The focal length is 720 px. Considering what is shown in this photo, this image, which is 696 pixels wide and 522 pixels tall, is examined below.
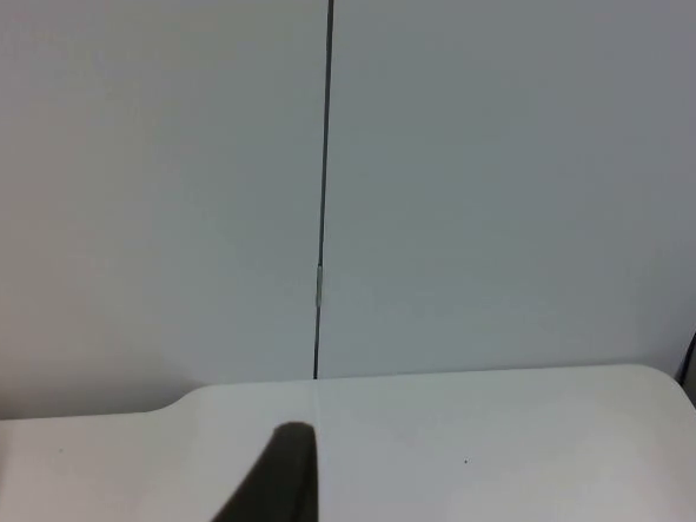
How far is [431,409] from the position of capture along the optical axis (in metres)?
0.711

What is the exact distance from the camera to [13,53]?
0.494m

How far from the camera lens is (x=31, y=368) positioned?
0.672 metres

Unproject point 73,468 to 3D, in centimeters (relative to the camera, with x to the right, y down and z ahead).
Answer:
(-24.0, 18.2, 63.0)

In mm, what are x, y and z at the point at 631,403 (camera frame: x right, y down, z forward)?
(290, 146, 736)

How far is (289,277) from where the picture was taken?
2.125 feet

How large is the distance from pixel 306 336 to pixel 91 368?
20.6 cm

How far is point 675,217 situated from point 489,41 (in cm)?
26.4

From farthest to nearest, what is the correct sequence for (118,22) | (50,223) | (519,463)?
(519,463), (50,223), (118,22)

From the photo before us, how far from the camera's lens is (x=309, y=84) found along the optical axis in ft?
1.751

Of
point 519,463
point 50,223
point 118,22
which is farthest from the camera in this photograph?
point 519,463

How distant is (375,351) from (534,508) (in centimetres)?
20.8

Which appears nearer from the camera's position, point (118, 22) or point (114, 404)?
point (118, 22)

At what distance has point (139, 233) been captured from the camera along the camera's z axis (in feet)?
1.958

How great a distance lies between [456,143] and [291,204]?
0.144 meters

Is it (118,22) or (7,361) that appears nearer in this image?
(118,22)

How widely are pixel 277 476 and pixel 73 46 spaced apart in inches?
18.64

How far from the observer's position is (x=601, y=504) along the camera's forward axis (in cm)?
62.8

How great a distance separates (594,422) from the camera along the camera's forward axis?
0.709m

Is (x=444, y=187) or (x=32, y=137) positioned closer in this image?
(x=32, y=137)

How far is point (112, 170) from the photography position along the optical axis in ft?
1.830

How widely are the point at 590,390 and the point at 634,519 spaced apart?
156 millimetres

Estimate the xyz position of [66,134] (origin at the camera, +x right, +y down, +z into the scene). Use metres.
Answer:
(-0.207, -0.093, 0.535)
